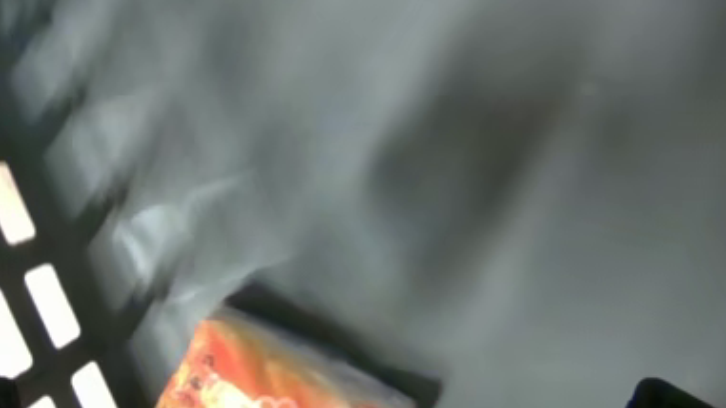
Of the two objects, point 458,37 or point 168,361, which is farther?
point 168,361

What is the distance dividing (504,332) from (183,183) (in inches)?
4.61

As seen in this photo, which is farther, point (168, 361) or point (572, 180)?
point (168, 361)

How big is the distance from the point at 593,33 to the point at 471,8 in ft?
0.121

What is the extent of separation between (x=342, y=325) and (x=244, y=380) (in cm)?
3.9

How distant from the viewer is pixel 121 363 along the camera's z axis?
0.686 ft

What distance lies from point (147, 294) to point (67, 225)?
36 millimetres

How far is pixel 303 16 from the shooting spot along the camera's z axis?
19.6cm

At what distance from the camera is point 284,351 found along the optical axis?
19.5 centimetres

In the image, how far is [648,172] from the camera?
0.192 m

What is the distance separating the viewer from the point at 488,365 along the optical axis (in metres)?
0.206

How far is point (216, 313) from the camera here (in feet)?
0.650

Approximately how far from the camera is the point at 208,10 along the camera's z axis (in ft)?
0.651

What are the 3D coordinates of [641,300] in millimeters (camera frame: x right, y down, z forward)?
(86, 30, 197)

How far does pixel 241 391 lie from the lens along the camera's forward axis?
186 mm

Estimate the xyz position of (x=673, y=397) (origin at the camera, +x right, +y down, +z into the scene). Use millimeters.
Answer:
(42, 26, 87)

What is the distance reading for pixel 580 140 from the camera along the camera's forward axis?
0.635 feet

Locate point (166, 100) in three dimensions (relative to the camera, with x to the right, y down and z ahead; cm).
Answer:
(-6.6, -3.5, 20.4)

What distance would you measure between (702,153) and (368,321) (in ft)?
0.376

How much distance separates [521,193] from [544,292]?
0.032 m
